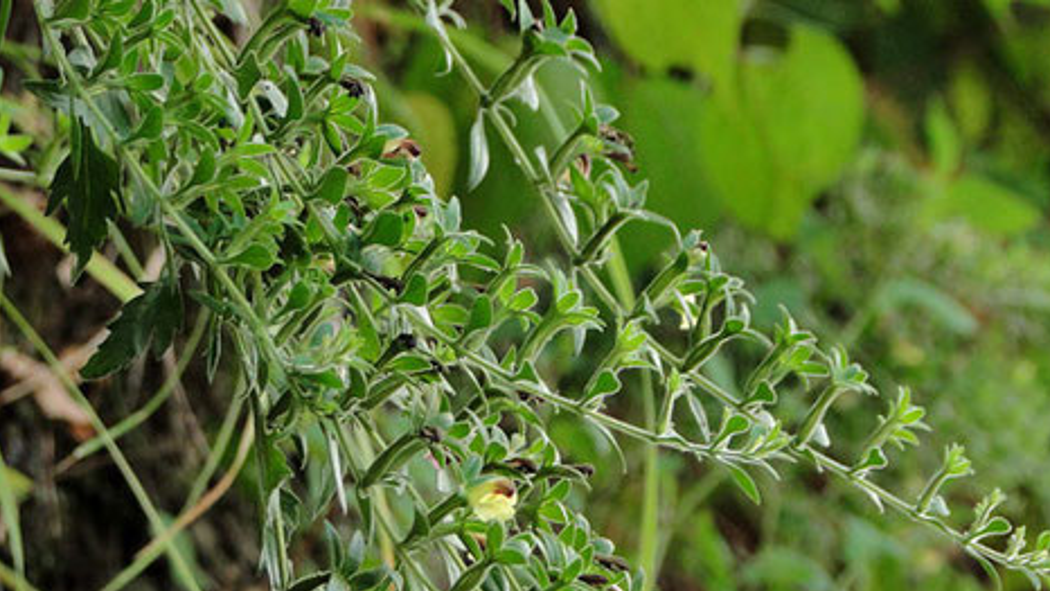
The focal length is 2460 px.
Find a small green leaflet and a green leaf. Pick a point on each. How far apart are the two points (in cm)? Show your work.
Small green leaflet: at (86, 192), depth: about 43.4 cm
Green leaf: at (785, 129), depth: about 72.5 cm
Gap across the image: about 16.5 cm
Depth gap = 72.5 - 43.4 = 29.1 cm
Straight-line distance = sqrt(gap across the image^2 + depth gap^2) = sqrt(16.5^2 + 29.1^2) = 33.5 cm
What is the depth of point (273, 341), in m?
0.432
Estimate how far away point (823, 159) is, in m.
0.730
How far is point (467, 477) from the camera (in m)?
0.423
